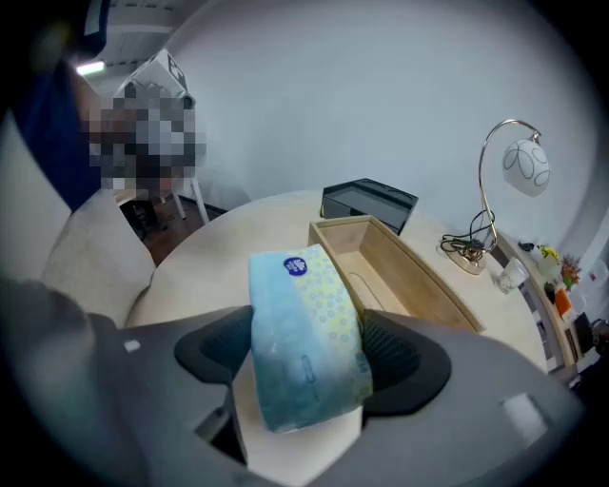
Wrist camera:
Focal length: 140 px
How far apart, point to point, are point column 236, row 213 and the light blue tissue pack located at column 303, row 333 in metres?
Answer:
Roughly 0.388 m in a straight line.
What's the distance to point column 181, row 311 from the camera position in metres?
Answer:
Roughly 0.164 m.
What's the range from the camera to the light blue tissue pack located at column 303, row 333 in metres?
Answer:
0.079 m from the camera.
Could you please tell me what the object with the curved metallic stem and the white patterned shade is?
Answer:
It is a table lamp.
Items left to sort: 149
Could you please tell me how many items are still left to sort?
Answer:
There are 149 items left to sort.
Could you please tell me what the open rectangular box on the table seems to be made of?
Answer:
Light-coloured wood
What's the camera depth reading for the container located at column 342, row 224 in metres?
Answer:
About 0.228 m.
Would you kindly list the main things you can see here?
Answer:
Soft pack, open box, black tray, lamp, table, gripper
